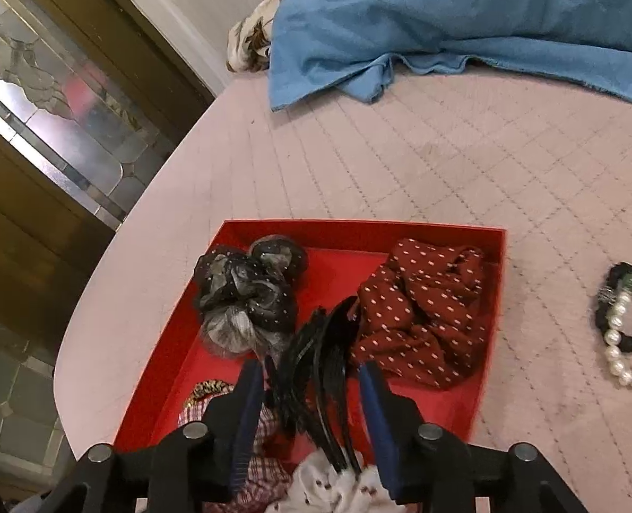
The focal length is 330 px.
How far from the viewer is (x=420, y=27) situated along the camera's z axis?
1.115 ft

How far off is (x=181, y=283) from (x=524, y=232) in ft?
1.083

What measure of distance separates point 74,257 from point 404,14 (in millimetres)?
962

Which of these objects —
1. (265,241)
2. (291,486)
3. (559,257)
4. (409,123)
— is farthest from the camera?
(409,123)

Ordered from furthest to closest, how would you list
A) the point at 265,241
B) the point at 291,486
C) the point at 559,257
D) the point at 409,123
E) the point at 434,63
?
the point at 434,63 > the point at 409,123 > the point at 265,241 > the point at 559,257 > the point at 291,486

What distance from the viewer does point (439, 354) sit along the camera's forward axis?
0.506ft

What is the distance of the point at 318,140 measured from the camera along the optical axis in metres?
0.375

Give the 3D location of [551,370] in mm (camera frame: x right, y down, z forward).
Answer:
(134, 61, 140)

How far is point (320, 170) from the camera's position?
33.6 cm

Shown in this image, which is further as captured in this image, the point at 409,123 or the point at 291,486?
the point at 409,123

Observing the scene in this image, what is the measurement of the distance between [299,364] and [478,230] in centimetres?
13.0

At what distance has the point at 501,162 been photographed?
23.7 centimetres

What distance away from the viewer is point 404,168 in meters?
0.284

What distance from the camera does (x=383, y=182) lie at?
0.931 feet

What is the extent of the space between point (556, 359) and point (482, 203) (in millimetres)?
129

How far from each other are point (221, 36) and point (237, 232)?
0.969 meters

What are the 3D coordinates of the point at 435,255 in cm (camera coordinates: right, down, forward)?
(7.0, -0.2, 18.1)

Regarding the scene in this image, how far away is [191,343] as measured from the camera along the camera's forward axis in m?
0.264

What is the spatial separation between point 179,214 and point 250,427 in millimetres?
412

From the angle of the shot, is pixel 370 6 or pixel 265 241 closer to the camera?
pixel 265 241

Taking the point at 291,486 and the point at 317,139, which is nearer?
the point at 291,486

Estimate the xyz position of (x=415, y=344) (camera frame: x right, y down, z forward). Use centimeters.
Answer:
(5.2, 4.5, 15.8)

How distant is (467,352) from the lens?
0.149 metres
